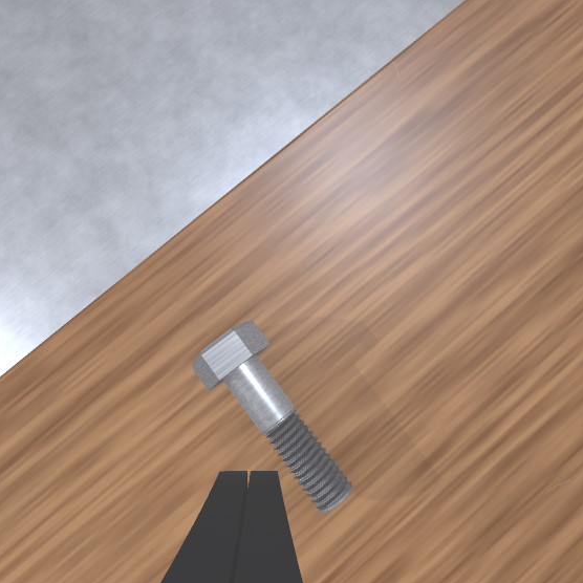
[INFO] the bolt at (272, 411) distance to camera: 235 mm
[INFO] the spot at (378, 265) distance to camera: 269 mm
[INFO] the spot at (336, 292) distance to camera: 268 mm
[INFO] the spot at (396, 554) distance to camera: 250 mm
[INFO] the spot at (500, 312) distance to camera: 266 mm
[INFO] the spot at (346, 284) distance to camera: 268 mm
